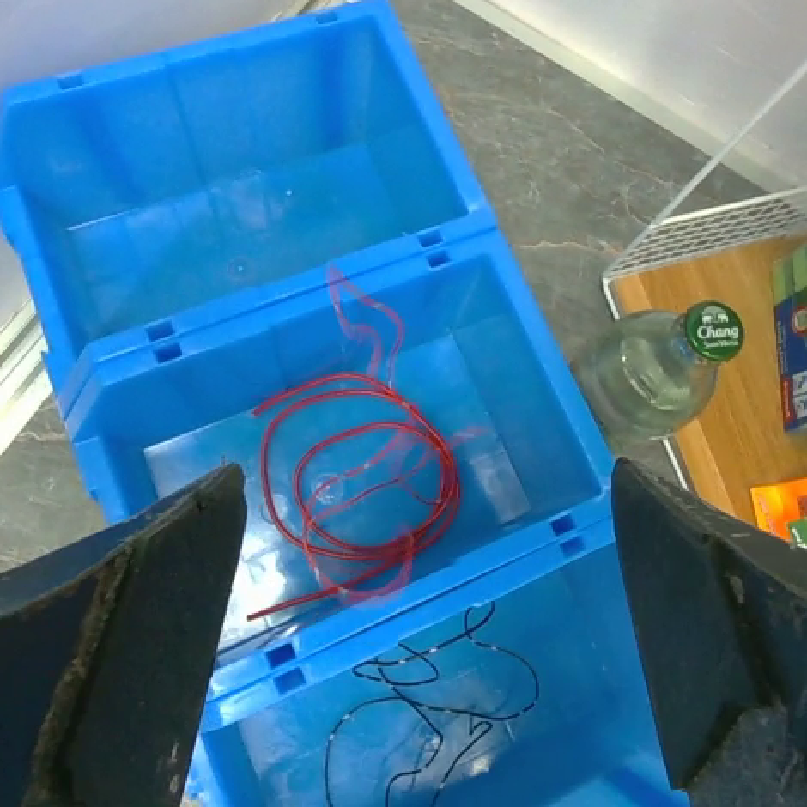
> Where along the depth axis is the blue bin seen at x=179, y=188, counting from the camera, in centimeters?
Roughly 42.8 cm.
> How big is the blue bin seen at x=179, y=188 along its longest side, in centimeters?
Roughly 23.8 cm.
